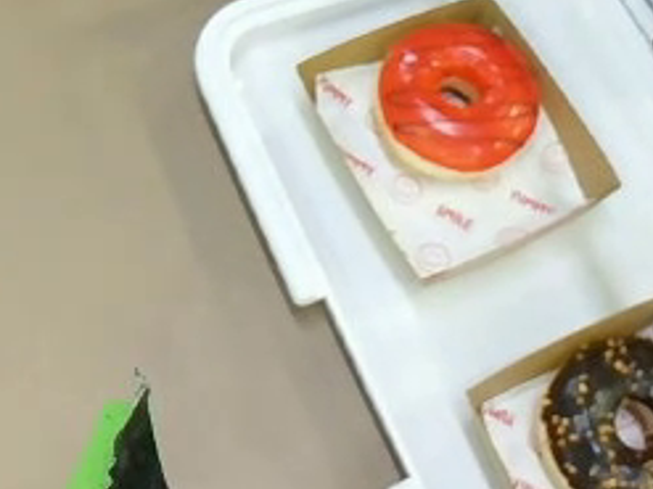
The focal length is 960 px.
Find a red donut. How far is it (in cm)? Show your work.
Location: (461, 93)
Endpoints: (379, 100), (537, 100)
Size in the image = 537 − 379 = 158 px
Physical size ≈ 8.7 cm
Depth = focal length × physical size / size in the image = 960 × 8.7 / 158 = 52.9 cm
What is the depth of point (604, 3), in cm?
59.5
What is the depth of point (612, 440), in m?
0.441
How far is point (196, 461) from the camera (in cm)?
44.3
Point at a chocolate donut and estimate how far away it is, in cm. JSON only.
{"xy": [619, 400], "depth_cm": 45.1}
